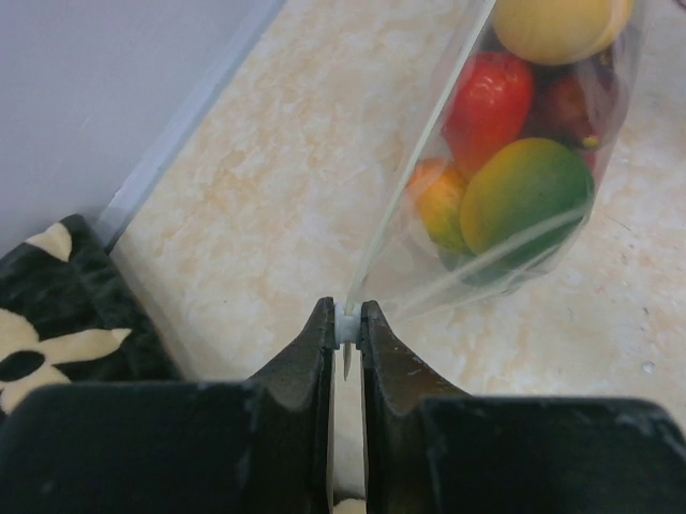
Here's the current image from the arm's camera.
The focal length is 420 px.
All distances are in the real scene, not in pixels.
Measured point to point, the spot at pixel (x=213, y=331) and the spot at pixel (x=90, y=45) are 32.6 cm apart.
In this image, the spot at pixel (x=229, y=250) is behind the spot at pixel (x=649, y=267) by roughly 14.1 cm.
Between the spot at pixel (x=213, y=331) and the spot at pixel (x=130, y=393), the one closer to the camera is the spot at pixel (x=130, y=393).
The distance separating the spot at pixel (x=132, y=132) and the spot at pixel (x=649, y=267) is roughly 56.5 cm.
